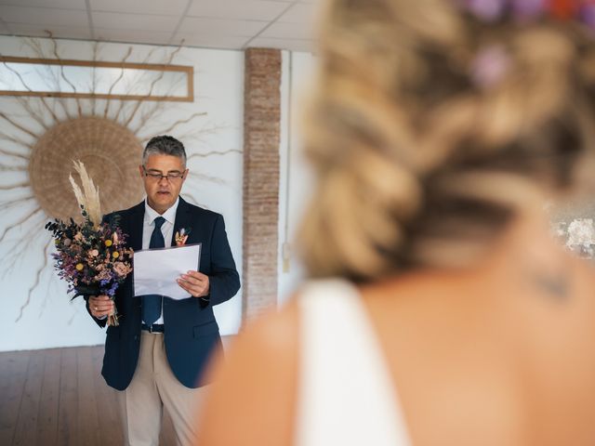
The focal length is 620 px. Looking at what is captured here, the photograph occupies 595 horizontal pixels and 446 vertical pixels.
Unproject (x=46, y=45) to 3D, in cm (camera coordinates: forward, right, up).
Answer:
(603, -244, 173)

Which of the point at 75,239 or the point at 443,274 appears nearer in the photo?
the point at 443,274

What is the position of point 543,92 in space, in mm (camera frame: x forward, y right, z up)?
(599, 238, 127)

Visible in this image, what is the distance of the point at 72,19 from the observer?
538cm

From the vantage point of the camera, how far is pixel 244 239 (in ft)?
22.4

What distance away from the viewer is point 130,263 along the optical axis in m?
2.96

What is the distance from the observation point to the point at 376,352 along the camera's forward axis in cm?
59

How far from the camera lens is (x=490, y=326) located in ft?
1.96

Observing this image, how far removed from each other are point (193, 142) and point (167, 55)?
3.08ft

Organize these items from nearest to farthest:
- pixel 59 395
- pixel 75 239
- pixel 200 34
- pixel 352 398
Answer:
1. pixel 352 398
2. pixel 75 239
3. pixel 59 395
4. pixel 200 34

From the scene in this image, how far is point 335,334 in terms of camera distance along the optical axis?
23.4 inches

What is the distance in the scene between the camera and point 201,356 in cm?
294

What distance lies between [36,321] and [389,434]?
250 inches

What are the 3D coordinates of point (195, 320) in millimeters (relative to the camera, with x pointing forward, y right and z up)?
(2977, -490, -468)

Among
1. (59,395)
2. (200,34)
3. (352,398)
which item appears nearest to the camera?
(352,398)

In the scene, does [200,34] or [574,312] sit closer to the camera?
[574,312]

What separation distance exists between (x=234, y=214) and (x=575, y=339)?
20.6 feet

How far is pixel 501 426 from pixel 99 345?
21.0ft

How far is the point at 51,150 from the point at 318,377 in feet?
20.0

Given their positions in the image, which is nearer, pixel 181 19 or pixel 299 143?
pixel 299 143

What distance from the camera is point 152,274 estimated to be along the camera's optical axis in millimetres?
2812

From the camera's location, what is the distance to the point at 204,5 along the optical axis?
5.00 metres

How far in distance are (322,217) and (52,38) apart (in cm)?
615
